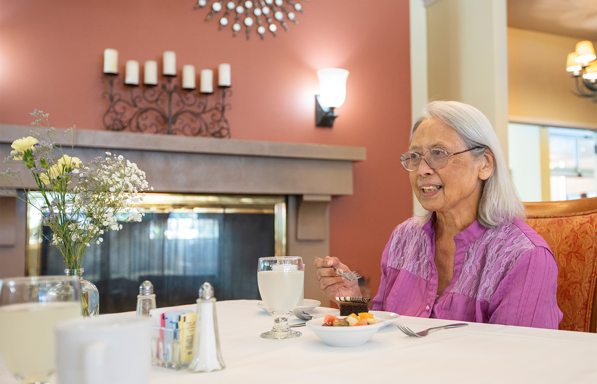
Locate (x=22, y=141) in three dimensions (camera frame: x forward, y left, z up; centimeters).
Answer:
(84, 48, 9)

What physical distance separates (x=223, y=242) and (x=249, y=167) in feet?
1.54

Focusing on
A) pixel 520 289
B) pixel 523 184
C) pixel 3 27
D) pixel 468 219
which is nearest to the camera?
pixel 520 289

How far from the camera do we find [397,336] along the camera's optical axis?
0.78 m

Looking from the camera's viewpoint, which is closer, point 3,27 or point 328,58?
point 3,27

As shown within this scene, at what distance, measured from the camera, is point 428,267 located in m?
1.33

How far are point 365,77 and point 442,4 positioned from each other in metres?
0.95

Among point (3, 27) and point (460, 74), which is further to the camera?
point (460, 74)

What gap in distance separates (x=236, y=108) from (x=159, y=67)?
1.58 ft

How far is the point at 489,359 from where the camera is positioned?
0.63 meters

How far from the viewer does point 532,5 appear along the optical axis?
153 inches

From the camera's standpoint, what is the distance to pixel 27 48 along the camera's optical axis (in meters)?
2.45

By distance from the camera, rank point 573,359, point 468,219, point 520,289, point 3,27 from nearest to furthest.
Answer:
point 573,359 → point 520,289 → point 468,219 → point 3,27

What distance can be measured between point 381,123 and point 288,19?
35.1 inches

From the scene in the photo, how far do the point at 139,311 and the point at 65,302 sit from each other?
8.5 inches

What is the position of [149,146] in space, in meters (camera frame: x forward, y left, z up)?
(2.45, 0.76, 0.23)

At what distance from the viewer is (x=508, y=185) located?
1.34 metres

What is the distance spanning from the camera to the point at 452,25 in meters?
3.46

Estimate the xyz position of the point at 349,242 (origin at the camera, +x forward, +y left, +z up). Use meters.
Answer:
(3.04, -0.32, -0.32)

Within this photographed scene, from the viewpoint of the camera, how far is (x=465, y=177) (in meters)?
1.33

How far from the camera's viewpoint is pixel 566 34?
456 centimetres

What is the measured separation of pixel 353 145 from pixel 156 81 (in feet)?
4.15

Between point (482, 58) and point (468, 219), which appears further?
point (482, 58)
